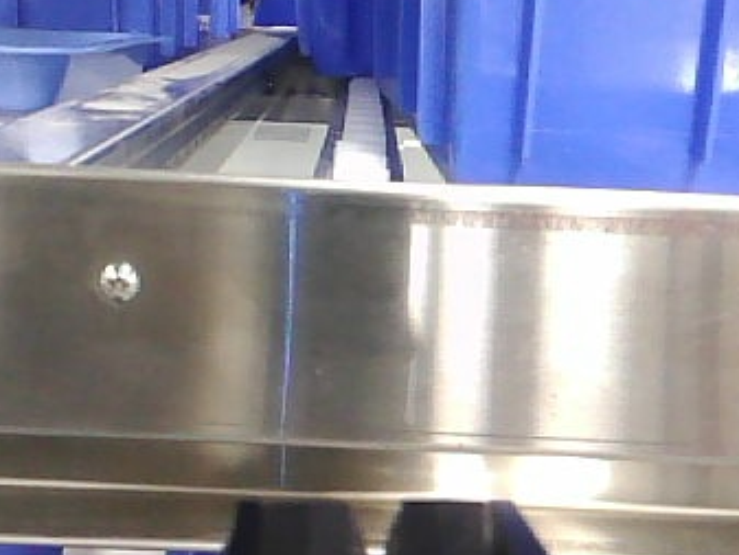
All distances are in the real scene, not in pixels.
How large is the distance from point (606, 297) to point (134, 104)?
199mm

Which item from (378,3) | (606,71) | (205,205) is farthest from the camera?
(378,3)

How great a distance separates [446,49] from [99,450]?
0.186 metres

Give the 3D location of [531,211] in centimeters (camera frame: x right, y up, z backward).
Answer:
(3.8, 1.5, -24.9)

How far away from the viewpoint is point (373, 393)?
25.9 centimetres

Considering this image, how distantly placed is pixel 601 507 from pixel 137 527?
0.384 feet

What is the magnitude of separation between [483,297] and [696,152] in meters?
0.146

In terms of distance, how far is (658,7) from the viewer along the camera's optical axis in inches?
13.83

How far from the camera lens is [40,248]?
0.249 metres

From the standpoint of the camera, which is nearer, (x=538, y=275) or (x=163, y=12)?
(x=538, y=275)

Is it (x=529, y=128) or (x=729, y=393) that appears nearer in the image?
(x=729, y=393)

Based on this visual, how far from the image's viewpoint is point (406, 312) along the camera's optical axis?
0.836 ft

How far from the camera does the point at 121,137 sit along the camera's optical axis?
1.062 feet

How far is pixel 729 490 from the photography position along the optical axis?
0.269 meters

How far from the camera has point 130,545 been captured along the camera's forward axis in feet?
0.905

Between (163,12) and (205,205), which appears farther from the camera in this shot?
(163,12)

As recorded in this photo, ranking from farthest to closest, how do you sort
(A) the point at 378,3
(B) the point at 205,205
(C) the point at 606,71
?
(A) the point at 378,3 > (C) the point at 606,71 > (B) the point at 205,205

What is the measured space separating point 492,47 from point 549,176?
0.049 metres

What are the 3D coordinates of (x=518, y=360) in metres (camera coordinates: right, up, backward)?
(0.036, -0.020, -0.258)

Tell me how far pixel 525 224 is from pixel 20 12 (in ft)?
1.872

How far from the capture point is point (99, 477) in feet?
0.876

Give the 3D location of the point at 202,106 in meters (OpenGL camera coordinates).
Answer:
(-0.072, 0.074, -0.462)

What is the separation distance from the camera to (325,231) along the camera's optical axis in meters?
0.249
